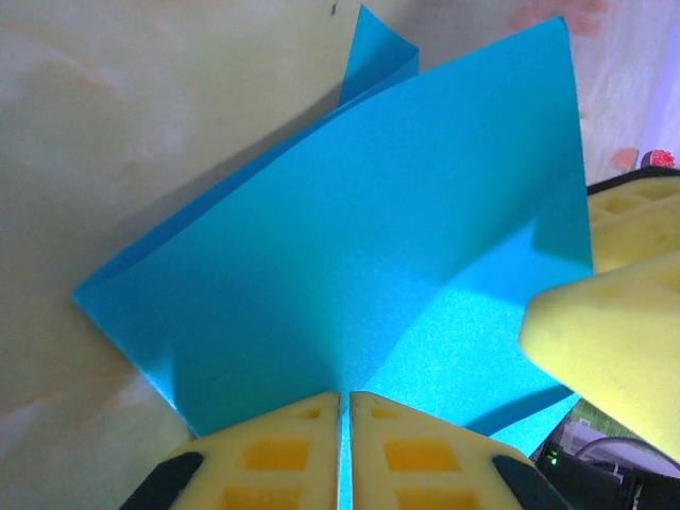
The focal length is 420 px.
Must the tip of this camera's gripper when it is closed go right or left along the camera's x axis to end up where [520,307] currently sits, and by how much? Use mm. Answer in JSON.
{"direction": "right", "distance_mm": 46}

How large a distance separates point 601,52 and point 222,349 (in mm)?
259

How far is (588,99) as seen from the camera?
227 millimetres

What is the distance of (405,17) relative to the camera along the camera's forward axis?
0.086 meters

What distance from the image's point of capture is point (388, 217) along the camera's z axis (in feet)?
0.270

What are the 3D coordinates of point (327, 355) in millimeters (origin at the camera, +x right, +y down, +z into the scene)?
(-2, 20, 83)

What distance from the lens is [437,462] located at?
7.0 cm

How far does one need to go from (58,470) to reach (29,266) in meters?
0.028

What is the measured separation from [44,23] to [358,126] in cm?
4.6

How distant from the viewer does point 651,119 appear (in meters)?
0.500

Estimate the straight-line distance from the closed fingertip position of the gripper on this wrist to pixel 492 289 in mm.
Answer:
43

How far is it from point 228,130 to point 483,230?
0.062 meters

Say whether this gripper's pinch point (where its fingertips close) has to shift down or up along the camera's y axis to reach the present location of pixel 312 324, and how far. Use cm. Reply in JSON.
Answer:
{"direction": "up", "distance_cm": 1.7}

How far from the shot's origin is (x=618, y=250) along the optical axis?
0.109m

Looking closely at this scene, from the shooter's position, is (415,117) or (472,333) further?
(472,333)

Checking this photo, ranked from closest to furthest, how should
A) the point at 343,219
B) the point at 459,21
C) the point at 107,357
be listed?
1. the point at 107,357
2. the point at 343,219
3. the point at 459,21

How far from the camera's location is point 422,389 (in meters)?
0.105

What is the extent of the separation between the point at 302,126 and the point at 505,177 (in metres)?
0.049

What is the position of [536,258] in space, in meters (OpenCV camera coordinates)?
(0.049, 0.001, 0.103)

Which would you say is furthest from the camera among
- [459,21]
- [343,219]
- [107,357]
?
[459,21]

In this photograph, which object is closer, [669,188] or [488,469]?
[488,469]

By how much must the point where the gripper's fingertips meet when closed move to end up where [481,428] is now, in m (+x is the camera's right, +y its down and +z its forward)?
(0.042, 0.023, 0.030)

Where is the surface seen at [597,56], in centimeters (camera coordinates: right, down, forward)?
(13.8, -10.6, 22.1)

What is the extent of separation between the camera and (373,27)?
7.9 centimetres

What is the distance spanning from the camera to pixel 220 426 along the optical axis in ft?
0.233

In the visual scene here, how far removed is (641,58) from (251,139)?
39.9 cm
